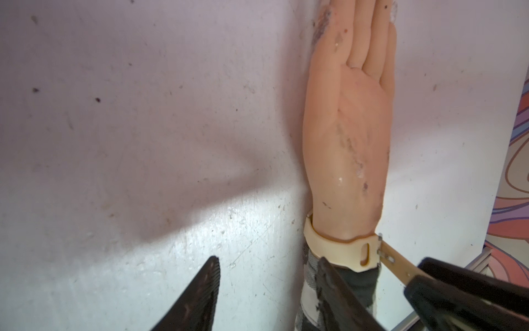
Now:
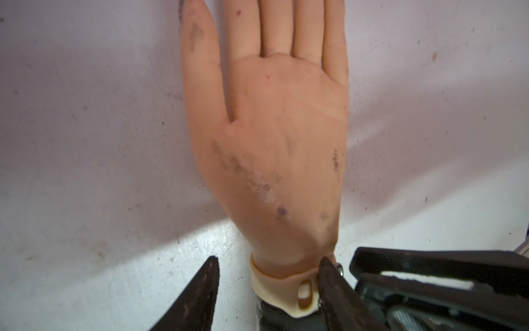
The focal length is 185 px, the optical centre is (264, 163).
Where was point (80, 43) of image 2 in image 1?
[187, 33]
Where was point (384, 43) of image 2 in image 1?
[404, 68]
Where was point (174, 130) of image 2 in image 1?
[244, 117]
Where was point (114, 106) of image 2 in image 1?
[203, 89]
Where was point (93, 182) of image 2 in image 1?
[175, 153]
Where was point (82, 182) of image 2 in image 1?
[166, 152]
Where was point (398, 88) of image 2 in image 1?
[410, 107]
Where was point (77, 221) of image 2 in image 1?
[155, 186]
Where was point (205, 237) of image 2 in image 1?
[251, 215]
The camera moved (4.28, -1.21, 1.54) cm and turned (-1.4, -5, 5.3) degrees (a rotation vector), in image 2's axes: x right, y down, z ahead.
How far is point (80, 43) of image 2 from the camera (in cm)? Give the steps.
Same point in image 1: (187, 33)
Lens distortion: small, but non-square pixels can throw off triangulation
Depth: about 7.9 cm
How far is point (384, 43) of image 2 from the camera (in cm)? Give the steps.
Same point in image 1: (404, 68)
Lens distortion: small, but non-square pixels can throw off triangulation
Depth: about 13.8 cm
